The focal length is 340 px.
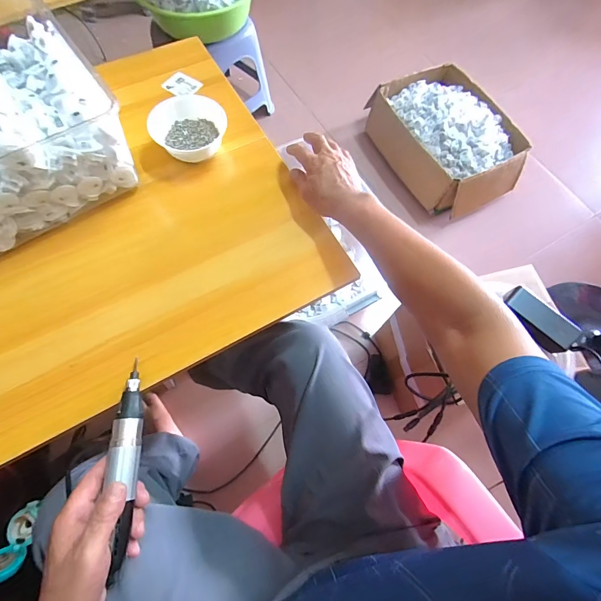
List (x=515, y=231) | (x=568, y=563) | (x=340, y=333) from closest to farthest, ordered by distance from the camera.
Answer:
(x=568, y=563)
(x=340, y=333)
(x=515, y=231)

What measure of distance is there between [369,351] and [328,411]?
20.00 inches

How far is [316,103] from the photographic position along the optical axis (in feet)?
6.777

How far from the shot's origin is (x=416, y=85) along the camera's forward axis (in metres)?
1.042

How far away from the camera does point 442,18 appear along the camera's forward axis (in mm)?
1615

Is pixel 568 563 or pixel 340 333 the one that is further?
pixel 340 333

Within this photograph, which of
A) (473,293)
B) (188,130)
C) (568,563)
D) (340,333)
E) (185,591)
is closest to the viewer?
(568,563)

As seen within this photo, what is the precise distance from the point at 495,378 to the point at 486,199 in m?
0.928

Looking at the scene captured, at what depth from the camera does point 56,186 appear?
1.405ft

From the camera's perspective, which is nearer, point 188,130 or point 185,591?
point 185,591

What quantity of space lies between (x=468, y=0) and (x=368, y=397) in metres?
1.940

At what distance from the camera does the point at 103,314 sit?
51.5 centimetres

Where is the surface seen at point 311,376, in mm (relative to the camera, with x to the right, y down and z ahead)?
(14, 101, 448)

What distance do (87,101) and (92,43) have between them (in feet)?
3.417

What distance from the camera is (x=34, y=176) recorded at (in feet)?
1.320

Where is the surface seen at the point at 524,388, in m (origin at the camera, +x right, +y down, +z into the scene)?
(0.163, 0.064, 0.245)

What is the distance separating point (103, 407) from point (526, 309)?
2.247 ft

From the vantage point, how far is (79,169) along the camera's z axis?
1.401 feet

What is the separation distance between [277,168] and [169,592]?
57.1 centimetres

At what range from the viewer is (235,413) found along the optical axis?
0.887 m

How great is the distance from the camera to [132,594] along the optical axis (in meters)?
0.358

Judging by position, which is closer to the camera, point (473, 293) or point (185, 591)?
point (473, 293)

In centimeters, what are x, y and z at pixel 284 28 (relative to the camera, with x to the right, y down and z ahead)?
(-8.5, -143.0, 177.1)
